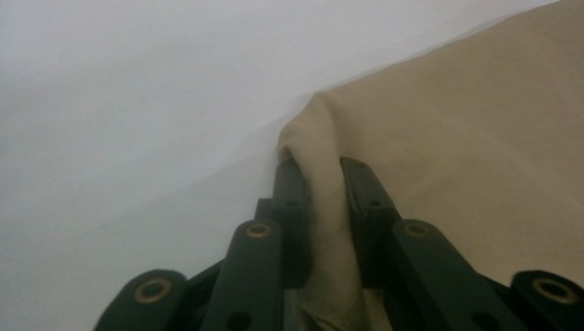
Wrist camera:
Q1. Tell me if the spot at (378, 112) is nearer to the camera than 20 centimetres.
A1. Yes.

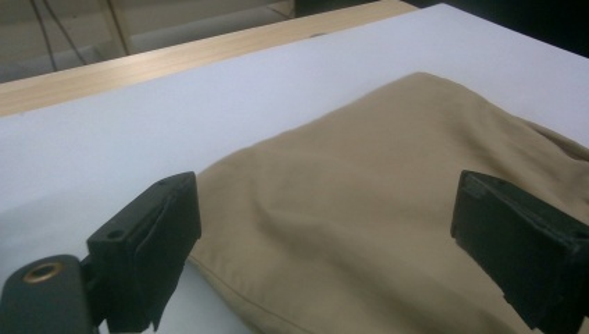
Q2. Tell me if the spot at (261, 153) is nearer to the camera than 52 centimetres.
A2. Yes.

